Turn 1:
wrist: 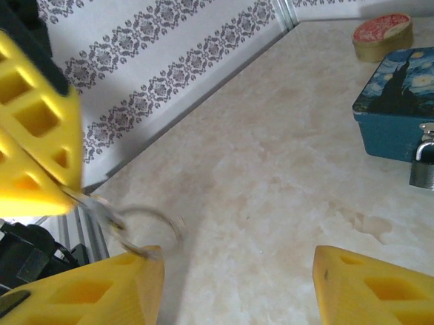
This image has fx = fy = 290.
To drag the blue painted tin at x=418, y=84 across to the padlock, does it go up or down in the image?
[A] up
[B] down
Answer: B
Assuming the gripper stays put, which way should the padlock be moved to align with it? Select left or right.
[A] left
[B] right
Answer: A
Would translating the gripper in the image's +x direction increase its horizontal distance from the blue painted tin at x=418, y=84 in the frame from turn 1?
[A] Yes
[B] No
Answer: B
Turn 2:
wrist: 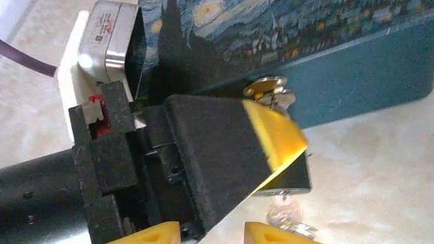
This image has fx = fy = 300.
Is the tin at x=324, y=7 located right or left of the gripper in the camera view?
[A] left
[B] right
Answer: B
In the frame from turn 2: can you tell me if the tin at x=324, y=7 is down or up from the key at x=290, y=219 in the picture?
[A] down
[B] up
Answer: B
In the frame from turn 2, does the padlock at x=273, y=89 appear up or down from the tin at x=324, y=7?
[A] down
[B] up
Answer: A
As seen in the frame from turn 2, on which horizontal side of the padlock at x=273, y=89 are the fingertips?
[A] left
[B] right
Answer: A
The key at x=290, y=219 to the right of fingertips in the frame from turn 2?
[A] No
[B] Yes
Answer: B
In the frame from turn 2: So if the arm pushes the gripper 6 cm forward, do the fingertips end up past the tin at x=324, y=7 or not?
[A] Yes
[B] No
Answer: B
